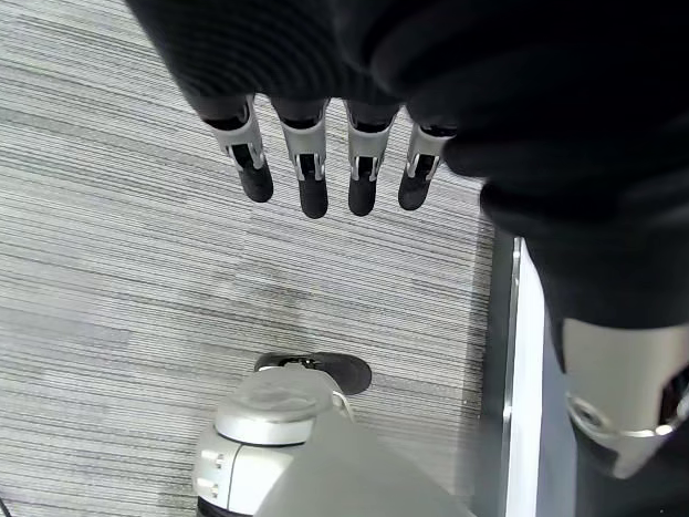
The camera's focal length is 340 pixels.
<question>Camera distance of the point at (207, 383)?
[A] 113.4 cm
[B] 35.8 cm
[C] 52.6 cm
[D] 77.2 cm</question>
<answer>[C]</answer>
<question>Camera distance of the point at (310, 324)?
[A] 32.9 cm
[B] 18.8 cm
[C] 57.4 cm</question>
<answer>[C]</answer>
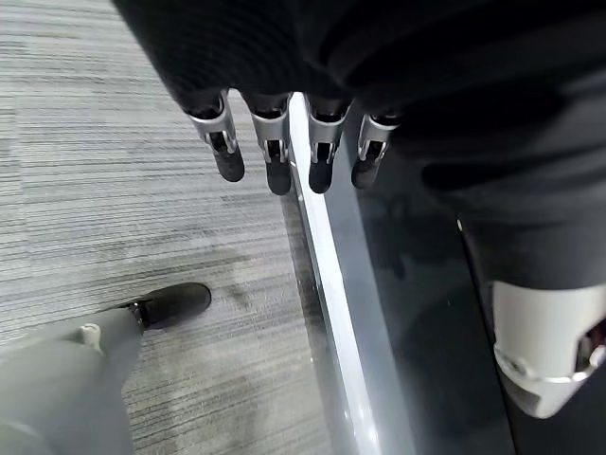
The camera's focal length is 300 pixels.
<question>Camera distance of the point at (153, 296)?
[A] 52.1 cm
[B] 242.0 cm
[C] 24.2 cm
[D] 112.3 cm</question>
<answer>[A]</answer>
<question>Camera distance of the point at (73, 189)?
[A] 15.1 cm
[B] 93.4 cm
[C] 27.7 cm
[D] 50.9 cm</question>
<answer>[D]</answer>
